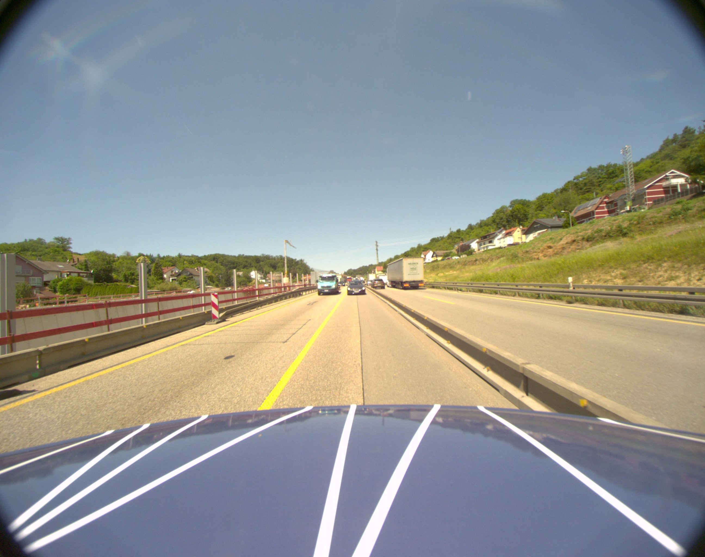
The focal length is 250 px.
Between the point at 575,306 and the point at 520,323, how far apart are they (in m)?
5.20

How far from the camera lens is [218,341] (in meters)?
7.29

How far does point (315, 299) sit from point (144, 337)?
591 inches

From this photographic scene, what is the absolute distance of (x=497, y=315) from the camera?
31.8 feet

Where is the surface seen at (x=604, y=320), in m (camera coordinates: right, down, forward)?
(8.19, 1.28, 8.10)

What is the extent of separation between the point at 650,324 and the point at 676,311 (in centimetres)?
149

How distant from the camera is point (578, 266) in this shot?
17075 millimetres

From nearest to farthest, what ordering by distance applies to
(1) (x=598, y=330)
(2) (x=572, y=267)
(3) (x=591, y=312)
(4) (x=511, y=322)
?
(1) (x=598, y=330) → (4) (x=511, y=322) → (3) (x=591, y=312) → (2) (x=572, y=267)

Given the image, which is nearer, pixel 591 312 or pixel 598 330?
pixel 598 330

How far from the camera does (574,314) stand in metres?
9.43

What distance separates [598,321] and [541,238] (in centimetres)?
4822

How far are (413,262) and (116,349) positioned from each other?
26.9m

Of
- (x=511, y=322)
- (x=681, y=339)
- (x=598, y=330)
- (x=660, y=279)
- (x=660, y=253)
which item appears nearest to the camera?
(x=681, y=339)

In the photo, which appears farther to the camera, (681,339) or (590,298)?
(590,298)

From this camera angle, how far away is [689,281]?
1080 centimetres

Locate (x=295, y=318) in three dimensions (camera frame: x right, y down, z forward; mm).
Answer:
(-2665, 1676, 11247)

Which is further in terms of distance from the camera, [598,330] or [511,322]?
[511,322]

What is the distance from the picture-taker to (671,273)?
11723mm

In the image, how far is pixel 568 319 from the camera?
8.47 metres

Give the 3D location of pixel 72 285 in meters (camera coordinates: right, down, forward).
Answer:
(-73.80, 1.16, 64.91)

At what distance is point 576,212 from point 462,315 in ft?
279

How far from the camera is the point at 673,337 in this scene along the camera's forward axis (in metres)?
5.86

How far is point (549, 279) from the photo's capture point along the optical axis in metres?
18.2
